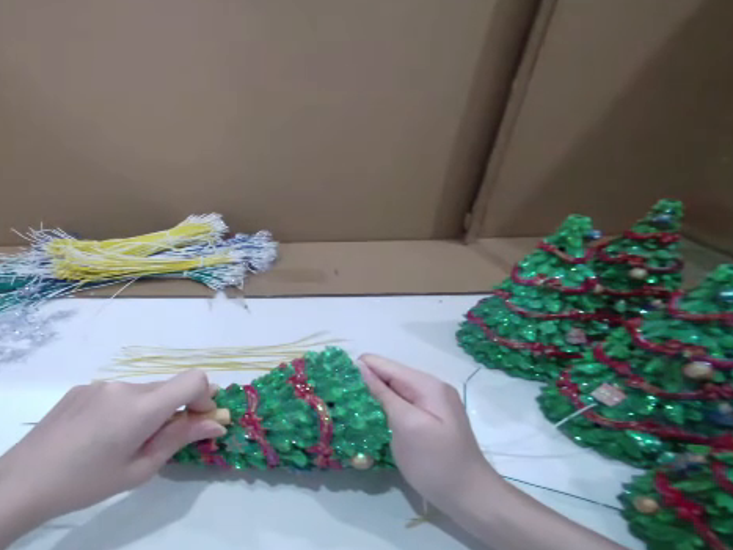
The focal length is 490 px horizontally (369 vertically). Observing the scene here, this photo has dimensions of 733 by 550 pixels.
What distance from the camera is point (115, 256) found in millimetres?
507

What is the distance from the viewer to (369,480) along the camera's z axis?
34.9cm

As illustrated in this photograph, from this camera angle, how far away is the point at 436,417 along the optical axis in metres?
0.299

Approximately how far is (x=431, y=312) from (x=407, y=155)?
27.2 centimetres

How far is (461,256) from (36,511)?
2.011 ft

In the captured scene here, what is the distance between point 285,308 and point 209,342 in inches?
4.26

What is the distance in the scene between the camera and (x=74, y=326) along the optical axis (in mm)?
439

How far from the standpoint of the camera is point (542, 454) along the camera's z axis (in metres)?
0.409

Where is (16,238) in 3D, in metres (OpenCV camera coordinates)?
(-0.491, -0.067, 0.593)

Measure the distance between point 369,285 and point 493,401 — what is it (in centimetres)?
21.6

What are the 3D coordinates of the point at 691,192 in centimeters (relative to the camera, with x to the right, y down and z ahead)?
(37.1, -13.9, 79.4)

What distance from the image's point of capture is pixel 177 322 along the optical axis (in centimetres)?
48.1

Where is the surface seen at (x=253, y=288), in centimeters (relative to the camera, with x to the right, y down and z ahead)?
(-12.6, 2.2, 56.7)

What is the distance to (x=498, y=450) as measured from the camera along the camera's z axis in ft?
1.332

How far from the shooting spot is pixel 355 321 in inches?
21.19

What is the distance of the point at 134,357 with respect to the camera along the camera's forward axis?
0.420 m
